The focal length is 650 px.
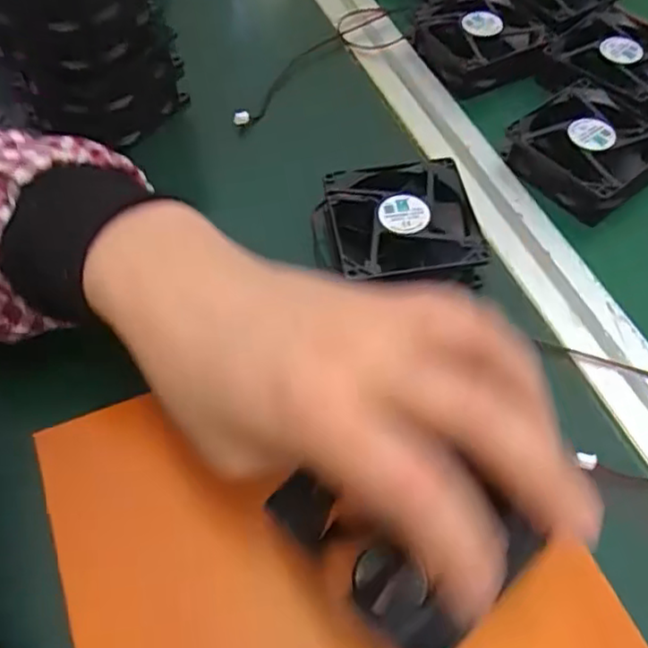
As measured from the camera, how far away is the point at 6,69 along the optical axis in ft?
1.348

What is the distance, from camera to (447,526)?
16.9 cm

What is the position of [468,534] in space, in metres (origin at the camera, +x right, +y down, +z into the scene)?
(0.038, 0.056, 0.171)

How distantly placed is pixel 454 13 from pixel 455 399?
1.276 ft

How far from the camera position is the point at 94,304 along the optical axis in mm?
231

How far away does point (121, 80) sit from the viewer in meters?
0.398

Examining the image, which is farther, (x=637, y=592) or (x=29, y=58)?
(x=29, y=58)

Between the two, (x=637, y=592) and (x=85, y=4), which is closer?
(x=637, y=592)

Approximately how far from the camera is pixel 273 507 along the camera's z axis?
0.243m

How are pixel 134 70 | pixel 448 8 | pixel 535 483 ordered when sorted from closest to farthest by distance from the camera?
1. pixel 535 483
2. pixel 134 70
3. pixel 448 8

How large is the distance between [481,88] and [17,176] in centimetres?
32.6

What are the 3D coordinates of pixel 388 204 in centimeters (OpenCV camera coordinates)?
(3.7, -6.7, 36.5)

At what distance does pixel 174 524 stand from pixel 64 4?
284 millimetres

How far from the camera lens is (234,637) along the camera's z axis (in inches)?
10.36

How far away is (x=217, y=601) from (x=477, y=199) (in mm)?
265

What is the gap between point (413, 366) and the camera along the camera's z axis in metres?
0.191

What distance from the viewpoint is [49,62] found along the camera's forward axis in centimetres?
38.3

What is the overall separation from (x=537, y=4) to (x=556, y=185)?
7.15 inches

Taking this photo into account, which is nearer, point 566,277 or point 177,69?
point 566,277

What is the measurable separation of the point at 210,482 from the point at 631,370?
0.718 ft

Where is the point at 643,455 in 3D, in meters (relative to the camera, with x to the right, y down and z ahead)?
(0.154, 0.063, 0.309)

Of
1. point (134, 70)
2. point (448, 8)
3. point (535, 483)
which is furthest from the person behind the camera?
point (448, 8)

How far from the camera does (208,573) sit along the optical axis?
27.6 centimetres
